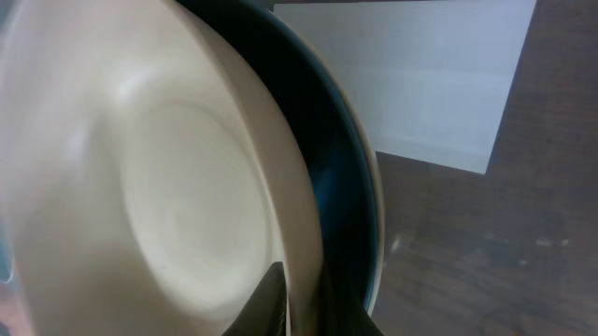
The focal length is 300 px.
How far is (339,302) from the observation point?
6.7cm

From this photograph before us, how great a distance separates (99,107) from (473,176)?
19.8cm

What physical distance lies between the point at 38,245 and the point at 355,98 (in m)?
0.196

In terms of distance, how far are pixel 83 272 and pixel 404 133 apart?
0.198 metres

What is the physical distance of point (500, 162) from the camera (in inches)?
5.19

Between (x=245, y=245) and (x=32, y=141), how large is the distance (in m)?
0.136

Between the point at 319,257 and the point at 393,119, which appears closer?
the point at 319,257

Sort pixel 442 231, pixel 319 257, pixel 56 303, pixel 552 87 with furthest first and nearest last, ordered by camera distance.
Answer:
pixel 56 303 → pixel 442 231 → pixel 552 87 → pixel 319 257

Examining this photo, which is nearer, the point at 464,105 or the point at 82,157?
the point at 464,105

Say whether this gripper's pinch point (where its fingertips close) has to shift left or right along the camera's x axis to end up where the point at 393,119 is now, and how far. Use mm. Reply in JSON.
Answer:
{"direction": "right", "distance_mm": 49}

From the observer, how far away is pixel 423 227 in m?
0.151

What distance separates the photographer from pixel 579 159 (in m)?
0.119

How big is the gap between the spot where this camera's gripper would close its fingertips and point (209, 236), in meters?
0.066

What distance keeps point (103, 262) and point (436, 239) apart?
189 millimetres

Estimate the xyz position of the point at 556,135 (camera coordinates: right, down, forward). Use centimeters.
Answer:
(10.5, -1.3, 12.1)

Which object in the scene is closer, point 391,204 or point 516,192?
point 516,192

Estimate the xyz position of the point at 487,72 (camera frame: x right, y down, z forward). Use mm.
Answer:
(83, -41, 130)

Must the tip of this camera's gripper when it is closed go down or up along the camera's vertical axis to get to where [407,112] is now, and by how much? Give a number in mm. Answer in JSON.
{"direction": "up", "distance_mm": 62}

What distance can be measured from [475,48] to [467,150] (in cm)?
4.5

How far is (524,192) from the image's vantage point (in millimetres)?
129

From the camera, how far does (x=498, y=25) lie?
0.126 m

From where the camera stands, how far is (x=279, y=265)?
87 mm

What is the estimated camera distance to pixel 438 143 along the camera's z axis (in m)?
0.143

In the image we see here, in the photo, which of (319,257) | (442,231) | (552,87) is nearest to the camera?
(319,257)

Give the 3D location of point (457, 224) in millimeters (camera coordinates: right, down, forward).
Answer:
(77, 27, 143)

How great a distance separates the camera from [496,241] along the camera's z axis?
0.446 feet

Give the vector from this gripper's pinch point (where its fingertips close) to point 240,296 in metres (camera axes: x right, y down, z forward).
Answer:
(-0.026, 0.026, 0.047)
